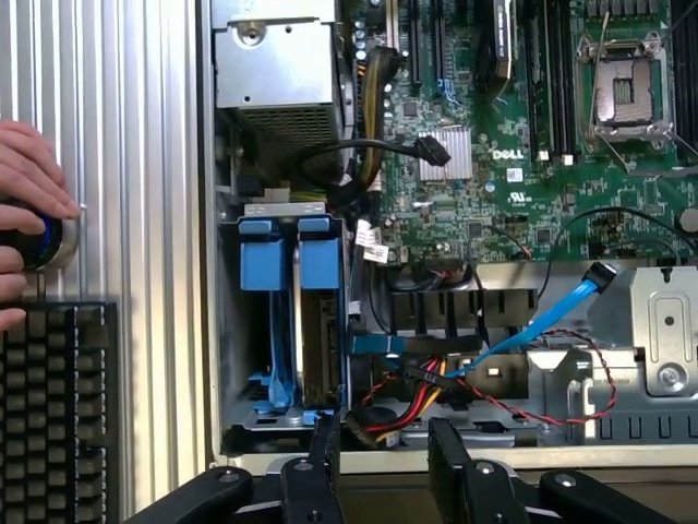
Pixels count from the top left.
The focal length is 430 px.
The camera sees the spot at pixel [275, 223] at a depth of 242 mm.
Between the disk at [309, 337] and the keyboard at [55, 403], the one that comes first in depth is the disk.
Seen from the camera, of the spot at pixel [515, 296] and the spot at pixel [610, 88] the further one is the spot at pixel [610, 88].
